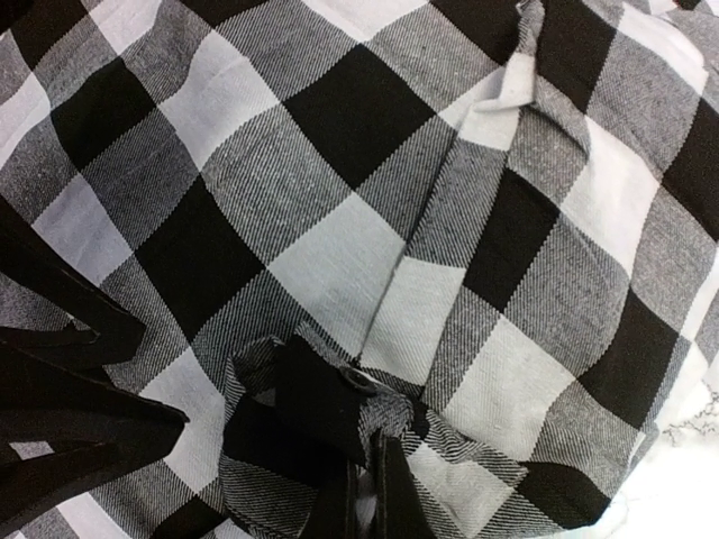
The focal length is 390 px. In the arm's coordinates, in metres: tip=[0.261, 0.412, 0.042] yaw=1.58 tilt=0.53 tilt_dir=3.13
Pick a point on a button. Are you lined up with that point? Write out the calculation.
Button: pixel (353, 376)
Where the gripper would land: (354, 462)
Offset right in the image ~ 0.000 m
Offset up in the image ~ 0.021 m
Image right, in the arm's axes = (cos(yaw), sin(yaw)) = (cos(1.58), sin(1.58)) = (-0.009, 1.000)
Image up, in the arm's axes = (-sin(yaw), cos(yaw)) = (-1.000, -0.009)
Move = offset right * image right + offset up * image up = 0.000 * (-0.009, 1.000) + 0.021 * (-1.000, -0.009) = (-0.021, 0.000) m
Target = tip + move = (0.261, 0.412) + (-0.021, 0.000) = (0.240, 0.412) m
Distance to move = sqrt((-0.021)**2 + 0.000**2) = 0.021 m
Lined up (within 0.02 m)? 0.021 >= 0.02, so no
